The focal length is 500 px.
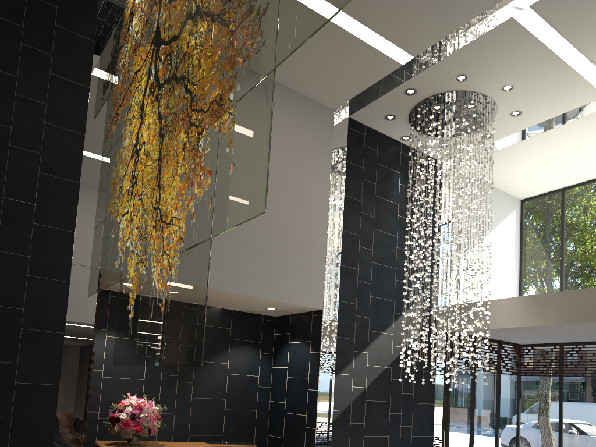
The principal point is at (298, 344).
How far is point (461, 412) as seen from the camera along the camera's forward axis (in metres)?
9.32

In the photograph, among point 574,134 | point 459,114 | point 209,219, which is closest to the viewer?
point 209,219

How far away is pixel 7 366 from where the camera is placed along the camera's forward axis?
16.7 ft

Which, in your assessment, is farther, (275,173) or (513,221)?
(513,221)

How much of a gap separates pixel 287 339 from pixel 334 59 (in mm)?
4039

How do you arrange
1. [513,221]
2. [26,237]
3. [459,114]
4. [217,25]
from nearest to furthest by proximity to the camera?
[217,25] < [26,237] < [459,114] < [513,221]

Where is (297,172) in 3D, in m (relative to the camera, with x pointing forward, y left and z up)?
(7.33, 0.00, 2.50)

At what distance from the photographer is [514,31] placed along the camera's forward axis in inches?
233

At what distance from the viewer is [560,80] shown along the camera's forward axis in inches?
266

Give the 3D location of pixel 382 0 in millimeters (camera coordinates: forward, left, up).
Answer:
(5574, -934, 3818)

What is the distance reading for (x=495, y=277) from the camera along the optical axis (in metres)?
10.1

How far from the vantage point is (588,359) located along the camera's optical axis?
9.30 metres

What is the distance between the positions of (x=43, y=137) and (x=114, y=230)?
268cm

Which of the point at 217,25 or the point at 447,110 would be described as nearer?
the point at 217,25

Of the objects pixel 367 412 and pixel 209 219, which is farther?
pixel 367 412

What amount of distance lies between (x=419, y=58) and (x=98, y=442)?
21.4ft

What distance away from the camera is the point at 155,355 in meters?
2.64

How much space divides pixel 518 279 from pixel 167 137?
9.50 m

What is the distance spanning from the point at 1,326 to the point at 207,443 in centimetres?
311

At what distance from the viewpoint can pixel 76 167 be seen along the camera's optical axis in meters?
5.55

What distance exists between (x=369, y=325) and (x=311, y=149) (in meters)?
2.82

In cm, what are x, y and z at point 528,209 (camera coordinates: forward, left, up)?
(1067, -489, 287)

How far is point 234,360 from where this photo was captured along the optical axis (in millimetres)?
8057
